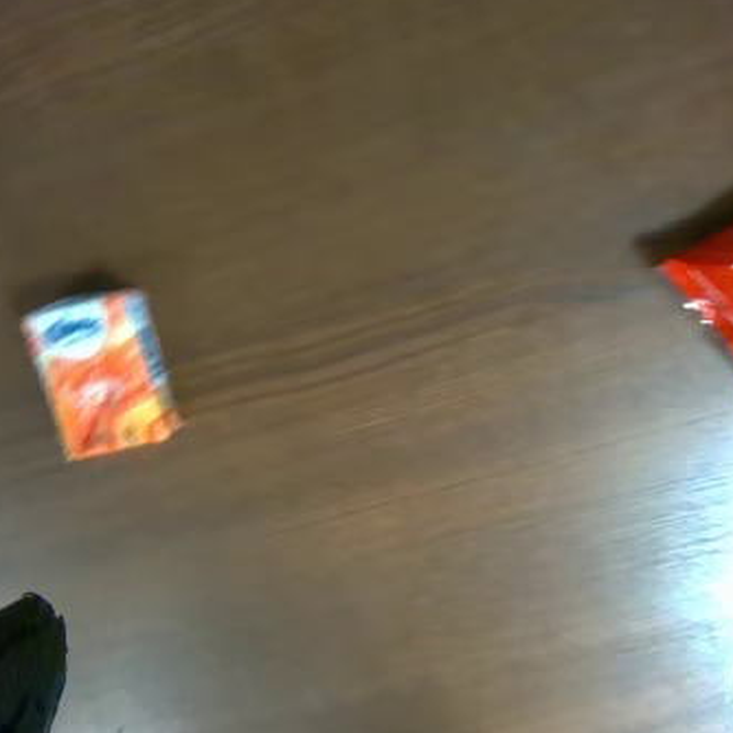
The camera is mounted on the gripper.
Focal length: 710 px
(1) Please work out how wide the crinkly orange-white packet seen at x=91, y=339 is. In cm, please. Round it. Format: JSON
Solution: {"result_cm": 6}
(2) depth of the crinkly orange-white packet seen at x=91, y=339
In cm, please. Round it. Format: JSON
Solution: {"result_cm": 34}
